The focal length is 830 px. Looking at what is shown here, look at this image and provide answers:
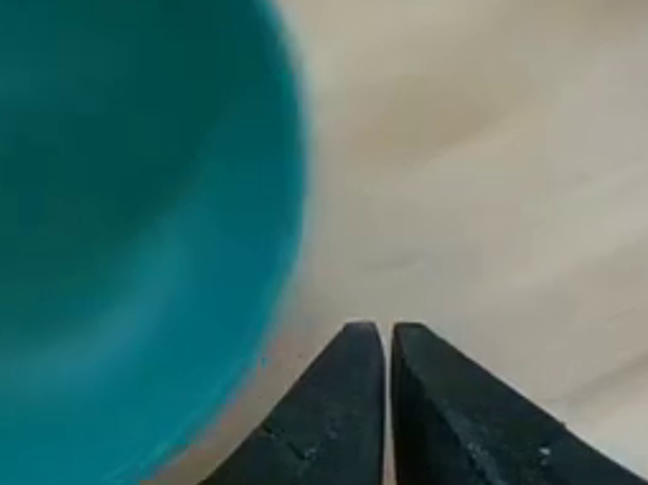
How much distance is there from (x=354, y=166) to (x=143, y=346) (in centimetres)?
8.0

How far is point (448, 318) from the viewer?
0.775 feet

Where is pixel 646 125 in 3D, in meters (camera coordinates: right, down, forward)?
(0.096, -0.035, 0.246)

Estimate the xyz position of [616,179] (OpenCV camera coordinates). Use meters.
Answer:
(0.086, -0.019, 0.244)

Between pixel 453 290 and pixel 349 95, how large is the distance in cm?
6.5

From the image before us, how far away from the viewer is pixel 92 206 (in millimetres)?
218

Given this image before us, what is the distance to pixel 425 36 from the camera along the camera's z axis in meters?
0.247

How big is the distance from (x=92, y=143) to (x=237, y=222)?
2.03 inches

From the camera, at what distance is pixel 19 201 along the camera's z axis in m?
0.217

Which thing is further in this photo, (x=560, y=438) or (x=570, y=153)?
(x=570, y=153)

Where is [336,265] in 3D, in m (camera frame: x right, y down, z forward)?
(0.004, 0.006, 0.237)

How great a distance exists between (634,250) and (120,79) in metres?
0.152

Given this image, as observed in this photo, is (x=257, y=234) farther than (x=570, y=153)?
No

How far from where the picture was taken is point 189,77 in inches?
7.68

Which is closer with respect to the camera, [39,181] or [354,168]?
[39,181]

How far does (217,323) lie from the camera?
18.7 cm

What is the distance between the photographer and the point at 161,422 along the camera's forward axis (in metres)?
0.174

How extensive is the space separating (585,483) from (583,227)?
18.6 cm

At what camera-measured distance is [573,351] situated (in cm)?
23.7

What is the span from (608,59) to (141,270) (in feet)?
0.498

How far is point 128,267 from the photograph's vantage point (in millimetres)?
216

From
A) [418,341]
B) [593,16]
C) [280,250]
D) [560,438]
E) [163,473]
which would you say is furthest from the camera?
[593,16]

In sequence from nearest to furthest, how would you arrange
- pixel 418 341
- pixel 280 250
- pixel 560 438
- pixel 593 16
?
1. pixel 560 438
2. pixel 418 341
3. pixel 280 250
4. pixel 593 16
